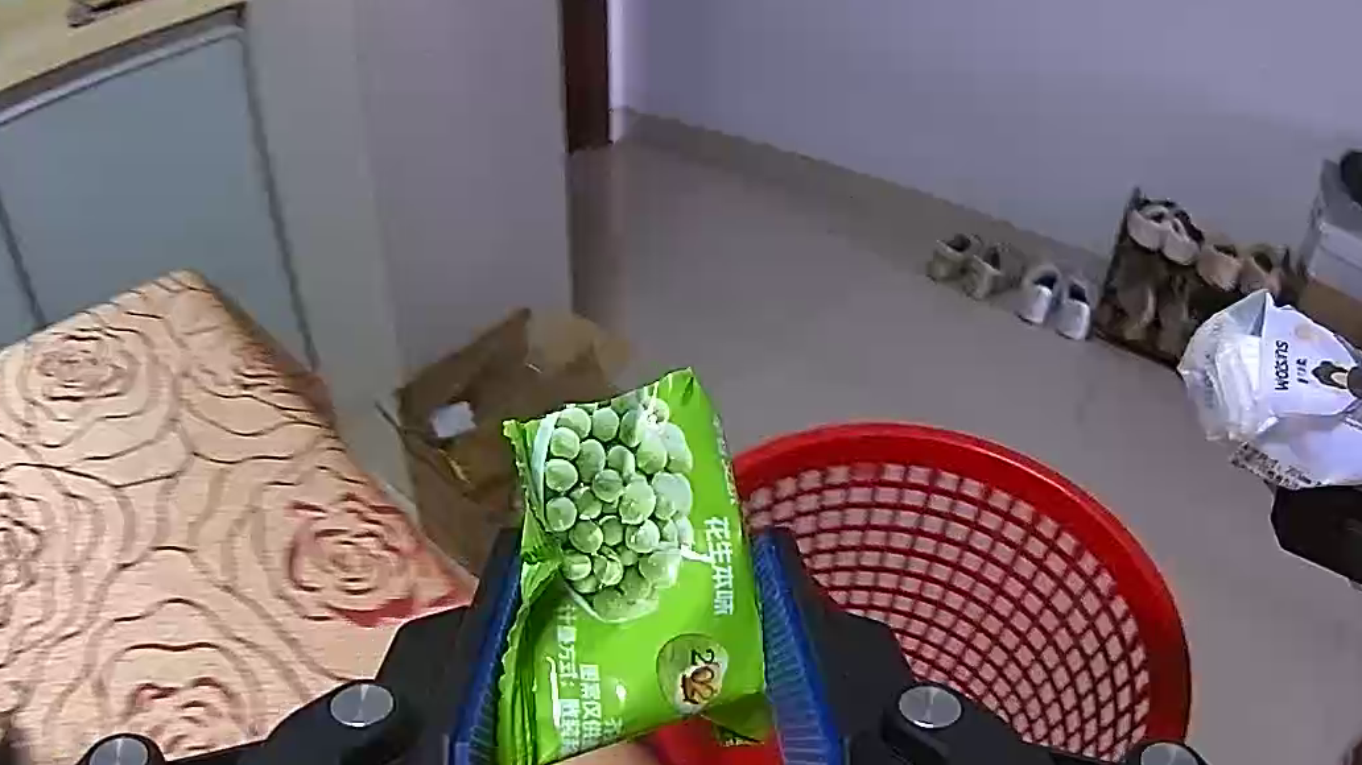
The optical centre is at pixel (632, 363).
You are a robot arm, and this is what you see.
Prompt: What would the coordinates of the green packet be in the camera's reference frame (x forward, y right, z up), in meters?
Response: (0.102, 0.001, -0.035)

